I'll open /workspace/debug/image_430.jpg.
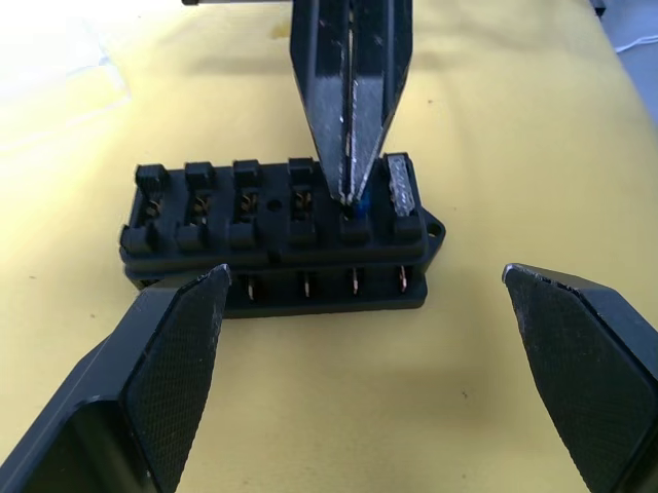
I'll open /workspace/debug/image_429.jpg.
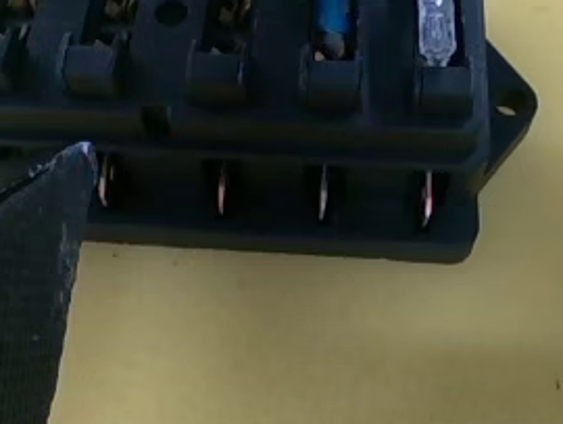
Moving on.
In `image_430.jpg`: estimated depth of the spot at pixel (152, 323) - 0.07 m.
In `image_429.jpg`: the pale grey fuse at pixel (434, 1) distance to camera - 0.10 m.
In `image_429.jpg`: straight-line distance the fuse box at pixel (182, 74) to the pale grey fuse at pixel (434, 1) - 0.03 m.
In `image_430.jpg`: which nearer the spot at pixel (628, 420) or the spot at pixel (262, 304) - The spot at pixel (628, 420).
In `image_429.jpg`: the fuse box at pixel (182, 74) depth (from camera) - 0.11 m.
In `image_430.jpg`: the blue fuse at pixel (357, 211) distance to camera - 0.11 m.
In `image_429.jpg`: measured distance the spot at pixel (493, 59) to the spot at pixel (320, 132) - 0.03 m.
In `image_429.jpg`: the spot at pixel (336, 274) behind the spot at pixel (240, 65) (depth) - 0.02 m.
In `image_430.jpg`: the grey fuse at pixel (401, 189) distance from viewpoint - 0.11 m.
